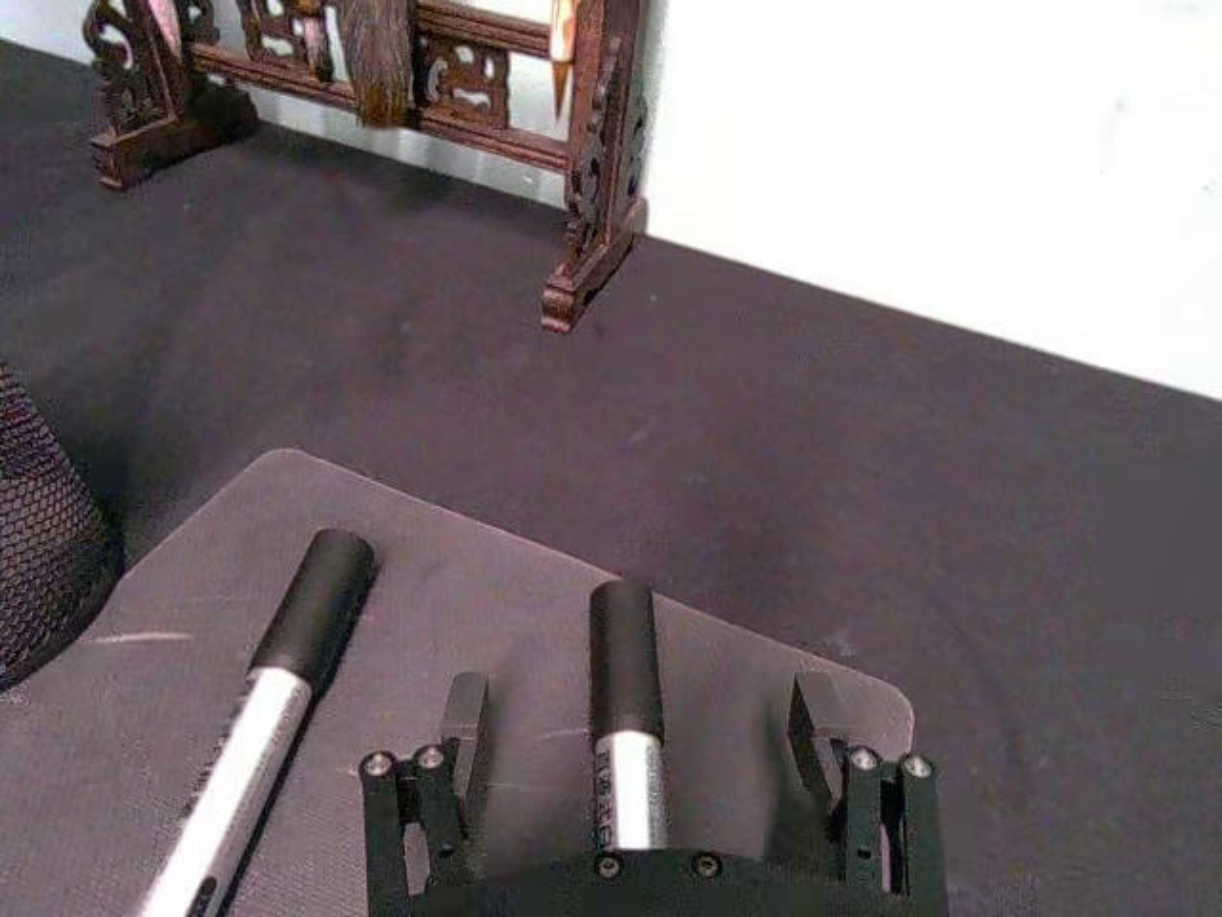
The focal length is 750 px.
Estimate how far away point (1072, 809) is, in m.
0.202
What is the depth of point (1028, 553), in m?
0.265
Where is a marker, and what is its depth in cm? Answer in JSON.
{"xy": [298, 650], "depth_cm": 19.5}
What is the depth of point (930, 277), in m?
0.355
